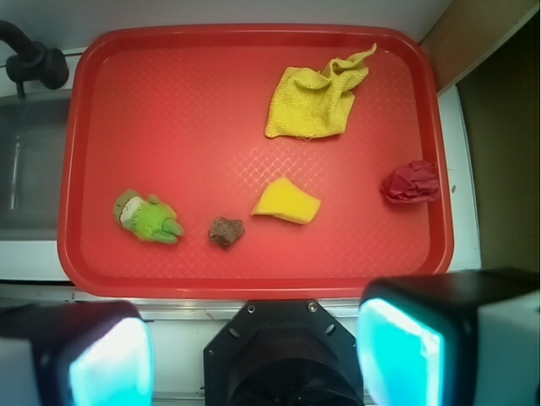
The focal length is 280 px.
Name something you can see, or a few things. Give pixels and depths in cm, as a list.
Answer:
- red tray [254,52]: 31.4 cm
- green frog [147,218]: 25.8 cm
- brown rock [225,231]: 25.9 cm
- yellow sponge [288,204]: 26.6 cm

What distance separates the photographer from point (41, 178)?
0.31 metres

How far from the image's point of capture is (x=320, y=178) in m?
0.30

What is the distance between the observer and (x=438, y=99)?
0.31 meters

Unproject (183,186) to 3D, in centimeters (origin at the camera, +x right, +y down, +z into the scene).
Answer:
(-7.8, -2.2, 29.5)

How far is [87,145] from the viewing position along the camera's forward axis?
301 mm

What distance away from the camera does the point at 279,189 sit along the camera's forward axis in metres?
0.27

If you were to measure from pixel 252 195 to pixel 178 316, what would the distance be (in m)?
0.14

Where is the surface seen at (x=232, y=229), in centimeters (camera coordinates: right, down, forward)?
(-2.3, 2.1, 26.3)

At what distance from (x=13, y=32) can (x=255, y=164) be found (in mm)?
290

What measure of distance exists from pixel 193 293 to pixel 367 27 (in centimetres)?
34.8

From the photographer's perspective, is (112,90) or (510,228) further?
(112,90)

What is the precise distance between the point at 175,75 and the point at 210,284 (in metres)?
0.23

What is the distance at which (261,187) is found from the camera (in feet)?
0.97

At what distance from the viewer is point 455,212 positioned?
0.978ft

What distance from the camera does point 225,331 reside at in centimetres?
26.2
